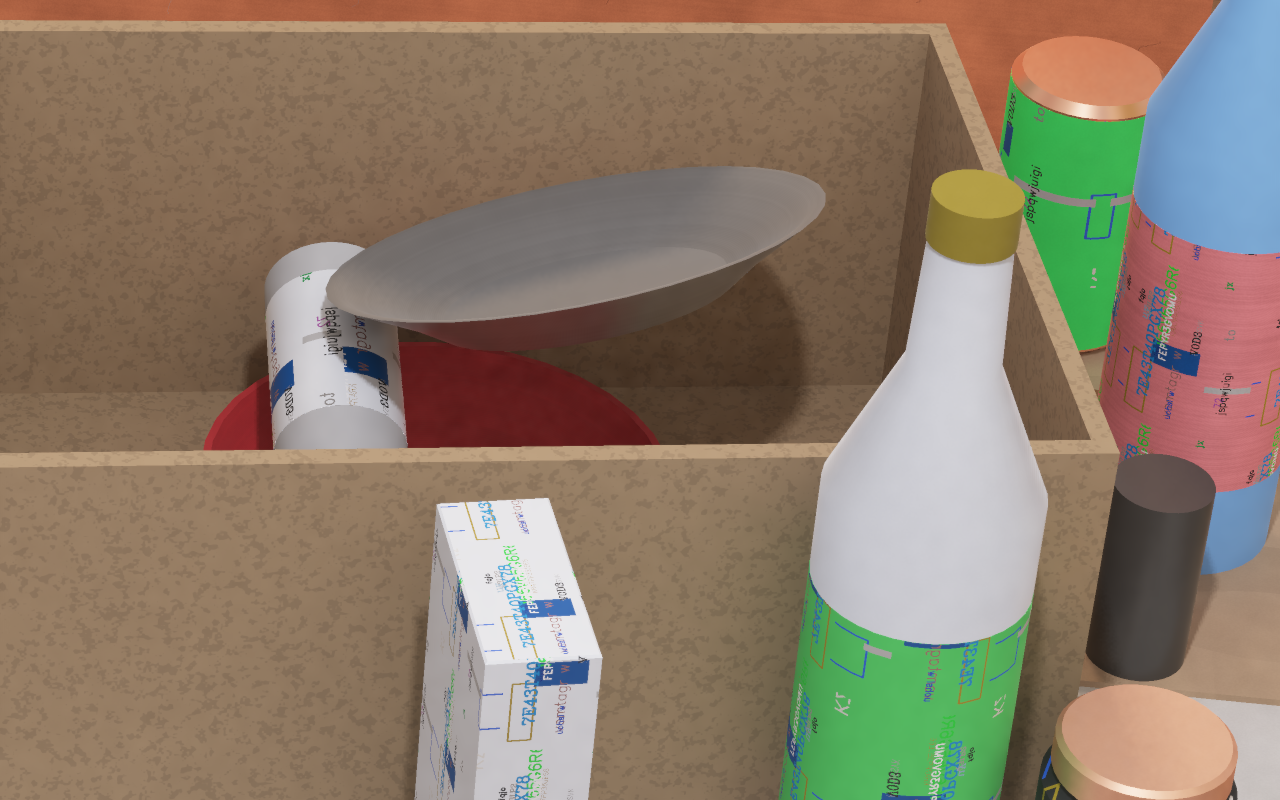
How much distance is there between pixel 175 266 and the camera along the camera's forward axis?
1824 mm

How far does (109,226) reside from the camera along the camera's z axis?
1.81m

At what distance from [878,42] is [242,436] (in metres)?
0.29

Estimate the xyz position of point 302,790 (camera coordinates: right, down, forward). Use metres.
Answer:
(-0.118, 0.137, 1.608)

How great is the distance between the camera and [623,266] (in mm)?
1744

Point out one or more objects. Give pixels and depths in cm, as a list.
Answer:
- bottle (925, 541): 149.4 cm
- cylinder (1150, 567): 172.6 cm

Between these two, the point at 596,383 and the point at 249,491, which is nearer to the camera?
the point at 249,491

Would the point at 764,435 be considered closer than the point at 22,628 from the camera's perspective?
No

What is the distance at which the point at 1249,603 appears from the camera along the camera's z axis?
1804mm

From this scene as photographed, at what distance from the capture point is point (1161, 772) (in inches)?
61.06

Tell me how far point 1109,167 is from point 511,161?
0.832 ft

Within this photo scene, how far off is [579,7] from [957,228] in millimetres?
883

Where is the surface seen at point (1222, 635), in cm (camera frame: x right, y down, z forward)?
(22.6, 9.2, 178.5)

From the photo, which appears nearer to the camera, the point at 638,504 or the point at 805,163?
the point at 638,504

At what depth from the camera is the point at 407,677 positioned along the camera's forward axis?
1587mm

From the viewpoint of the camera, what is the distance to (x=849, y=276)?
6.146ft

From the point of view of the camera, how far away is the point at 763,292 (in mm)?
1872

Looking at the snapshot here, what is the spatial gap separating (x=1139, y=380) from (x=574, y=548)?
309mm
